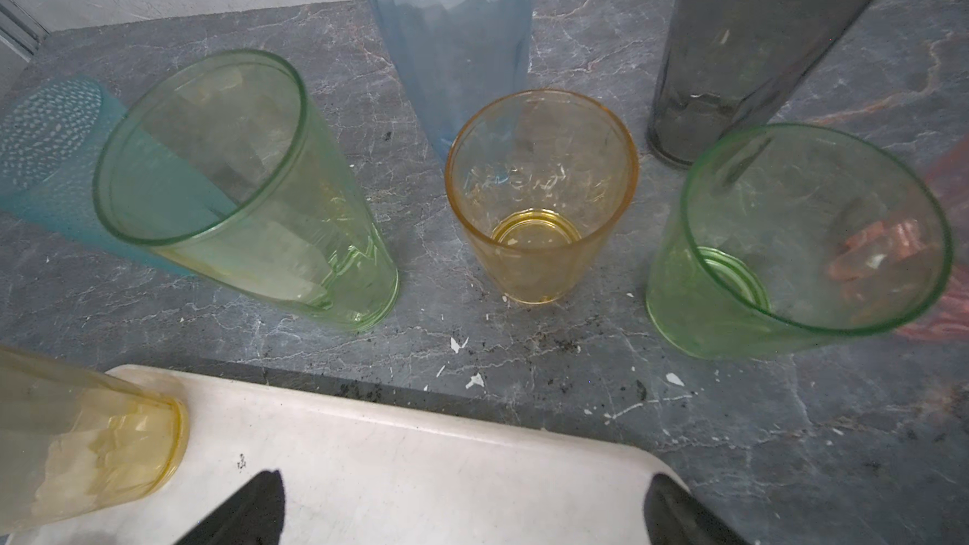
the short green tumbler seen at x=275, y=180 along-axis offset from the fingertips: 6 cm
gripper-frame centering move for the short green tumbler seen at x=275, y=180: 6 cm to the left, 6 cm up
